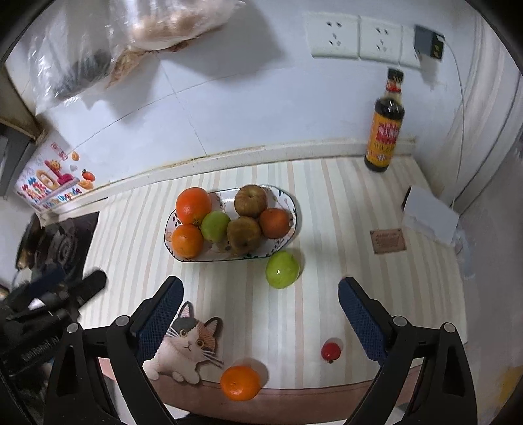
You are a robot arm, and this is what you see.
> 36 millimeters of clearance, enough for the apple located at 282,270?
No.
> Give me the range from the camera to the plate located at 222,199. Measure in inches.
Estimated at 17 inches.
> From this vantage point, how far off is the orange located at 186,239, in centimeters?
34 centimeters or so.
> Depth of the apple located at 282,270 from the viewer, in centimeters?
30 centimeters from the camera.
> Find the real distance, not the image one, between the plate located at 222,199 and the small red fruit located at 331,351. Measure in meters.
Approximately 0.36 meters.
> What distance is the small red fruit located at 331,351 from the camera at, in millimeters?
Looks like 243 millimeters.
